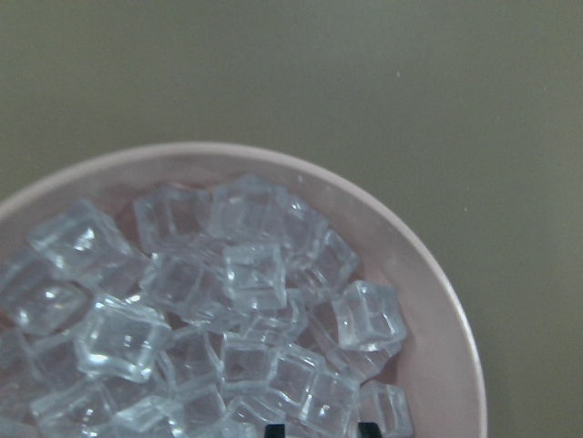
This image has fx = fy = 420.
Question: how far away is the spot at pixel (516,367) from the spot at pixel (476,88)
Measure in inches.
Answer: Approximately 7.3 inches

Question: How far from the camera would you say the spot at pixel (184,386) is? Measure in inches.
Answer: Approximately 6.9 inches

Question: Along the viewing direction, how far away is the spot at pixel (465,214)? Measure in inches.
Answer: Approximately 10.8 inches

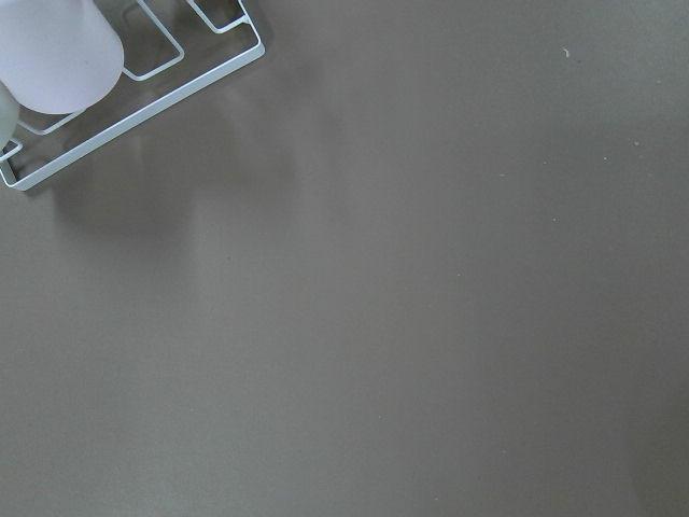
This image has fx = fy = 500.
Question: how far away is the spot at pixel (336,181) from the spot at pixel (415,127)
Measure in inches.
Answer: Approximately 2.8 inches

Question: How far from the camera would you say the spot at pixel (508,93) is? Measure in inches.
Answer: Approximately 14.8 inches

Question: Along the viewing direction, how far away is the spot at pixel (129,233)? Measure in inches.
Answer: Approximately 15.4 inches

